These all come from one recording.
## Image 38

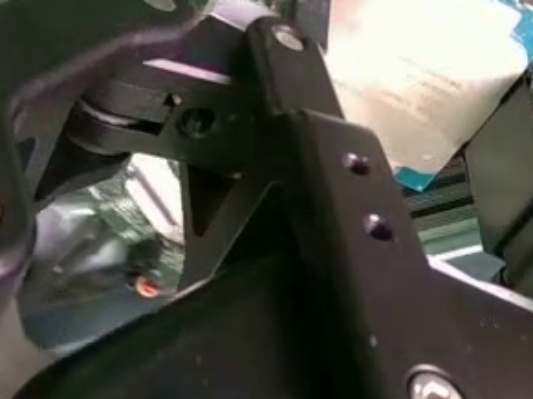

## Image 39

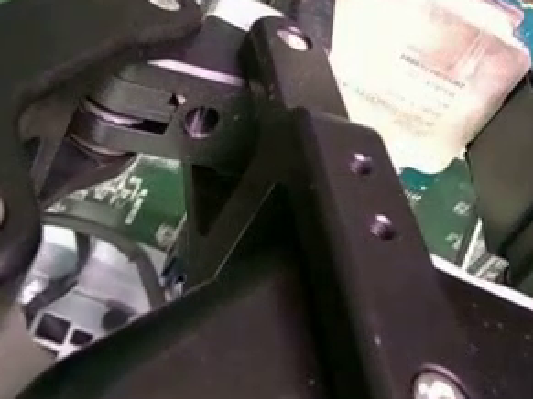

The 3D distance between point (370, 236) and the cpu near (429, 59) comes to 76 mm.
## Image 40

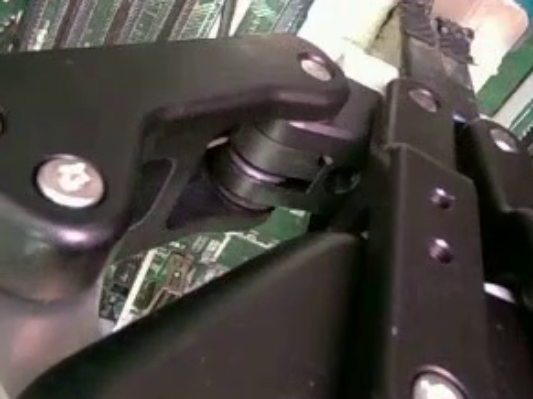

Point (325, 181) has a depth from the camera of 114 mm.
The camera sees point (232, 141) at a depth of 110 mm.
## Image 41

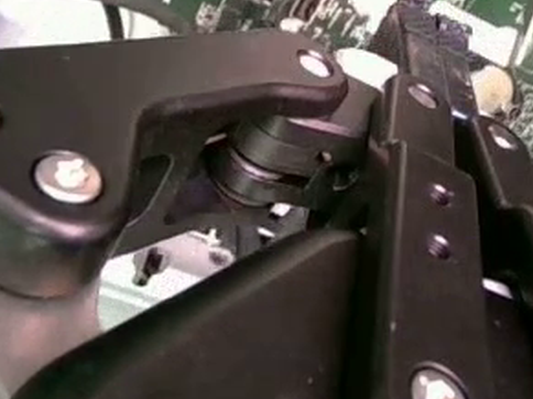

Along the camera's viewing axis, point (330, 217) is 115 mm out.
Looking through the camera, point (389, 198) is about 88 mm away.
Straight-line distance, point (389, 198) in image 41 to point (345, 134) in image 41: 25 mm.
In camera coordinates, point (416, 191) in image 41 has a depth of 91 mm.
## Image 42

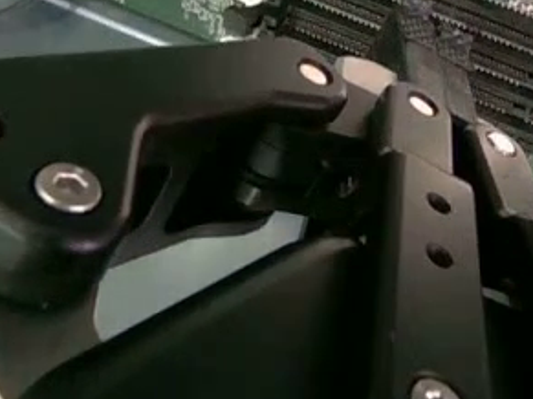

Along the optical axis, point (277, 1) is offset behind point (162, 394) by 125 mm.
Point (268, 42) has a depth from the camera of 112 mm.
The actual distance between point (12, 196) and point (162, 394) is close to 23 mm.
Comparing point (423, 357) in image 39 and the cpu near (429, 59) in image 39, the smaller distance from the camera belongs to point (423, 357) in image 39.
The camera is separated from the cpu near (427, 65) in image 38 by 142 mm.
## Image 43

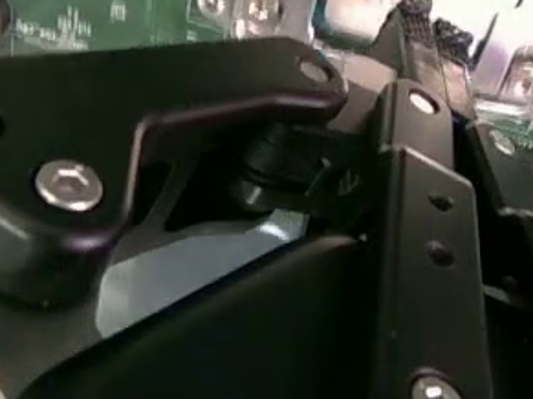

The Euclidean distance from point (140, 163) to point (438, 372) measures 39 mm.
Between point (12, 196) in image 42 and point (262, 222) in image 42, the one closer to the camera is point (12, 196) in image 42.
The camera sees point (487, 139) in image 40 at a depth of 119 mm.
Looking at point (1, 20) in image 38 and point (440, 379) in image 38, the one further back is point (1, 20) in image 38.
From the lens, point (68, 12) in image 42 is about 223 mm away.
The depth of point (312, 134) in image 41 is 109 mm.
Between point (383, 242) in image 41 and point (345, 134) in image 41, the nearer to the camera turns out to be point (383, 242) in image 41.
